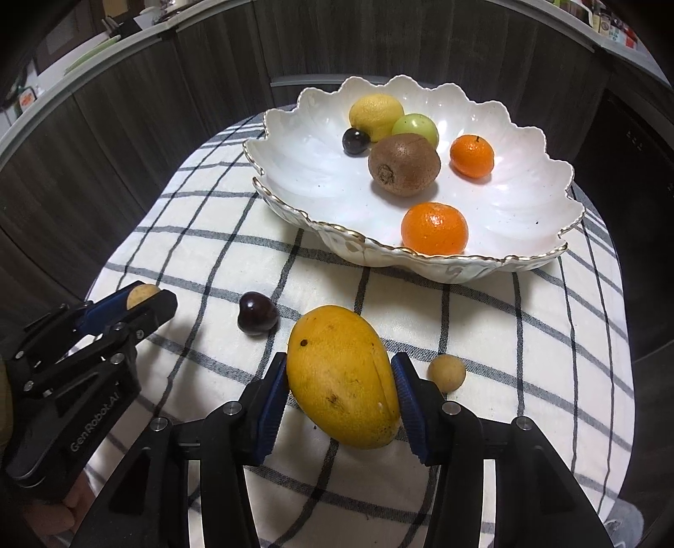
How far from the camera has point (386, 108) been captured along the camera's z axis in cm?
21.3

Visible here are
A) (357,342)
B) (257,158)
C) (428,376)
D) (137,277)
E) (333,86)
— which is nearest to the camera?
(357,342)

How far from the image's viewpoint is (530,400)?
13.0cm

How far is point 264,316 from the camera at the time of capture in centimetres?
15.4

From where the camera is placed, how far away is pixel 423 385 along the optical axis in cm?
8.7

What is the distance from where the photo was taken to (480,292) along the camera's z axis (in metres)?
0.17

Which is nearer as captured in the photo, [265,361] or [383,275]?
[265,361]

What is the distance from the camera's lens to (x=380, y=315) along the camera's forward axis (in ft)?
0.56

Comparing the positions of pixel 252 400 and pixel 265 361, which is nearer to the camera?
pixel 252 400

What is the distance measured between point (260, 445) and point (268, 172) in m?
0.17

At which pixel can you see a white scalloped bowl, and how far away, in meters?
[295, 169], 0.213 meters

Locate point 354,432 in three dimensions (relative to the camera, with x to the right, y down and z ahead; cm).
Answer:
(0.5, 5.2, 8.6)

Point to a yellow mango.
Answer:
(343, 377)

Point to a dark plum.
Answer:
[258, 314]

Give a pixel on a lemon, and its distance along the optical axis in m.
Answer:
(376,116), 0.216 m

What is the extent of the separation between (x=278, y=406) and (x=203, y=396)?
0.09 m

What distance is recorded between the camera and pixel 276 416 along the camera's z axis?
0.09 metres

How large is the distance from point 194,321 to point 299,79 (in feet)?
2.66

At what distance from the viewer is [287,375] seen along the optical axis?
10.3 centimetres

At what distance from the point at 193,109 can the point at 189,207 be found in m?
0.93

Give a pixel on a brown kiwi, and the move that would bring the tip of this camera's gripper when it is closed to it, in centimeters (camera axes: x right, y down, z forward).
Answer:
[405, 165], offset (4.7, -13.0, 4.5)

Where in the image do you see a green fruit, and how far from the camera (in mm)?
(417, 129), 201 mm

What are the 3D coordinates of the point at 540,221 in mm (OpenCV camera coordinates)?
(166, -57, 163)
